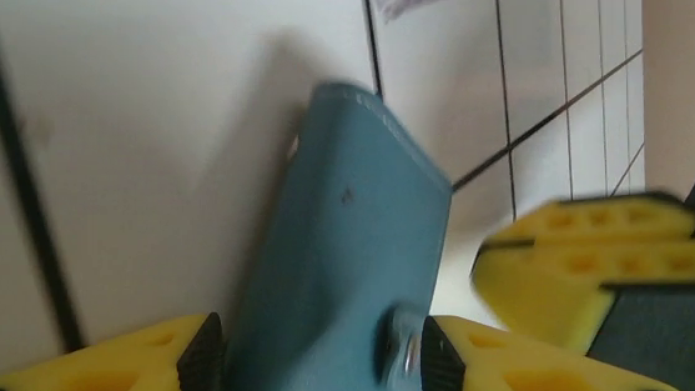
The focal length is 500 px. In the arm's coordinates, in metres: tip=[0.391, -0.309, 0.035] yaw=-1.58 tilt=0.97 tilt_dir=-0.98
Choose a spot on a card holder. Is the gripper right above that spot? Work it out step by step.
Card holder: pixel (348, 231)
Spot straight below the gripper: (314, 335)
Gap right in the image ≈ 0.011 m
Gap up in the image ≈ 0.019 m
Image right, in the arm's axes = (cos(yaw), sin(yaw)) = (cos(-1.58), sin(-1.58)) = (-0.009, -1.000)
Image up, in the arm's axes = (-sin(yaw), cos(yaw)) = (1.000, -0.009)
Move = gap right × image right + gap up × image up = 0.011 × (-0.009, -1.000) + 0.019 × (1.000, -0.009) = (0.019, -0.011) m
New position = tip + move = (0.391, -0.309) + (0.019, -0.011) = (0.410, -0.320) m
Length of the move = √(0.019² + (-0.011)²) = 0.022 m
Lined up (within 0.02 m)? 0.022 ≥ 0.02, so no
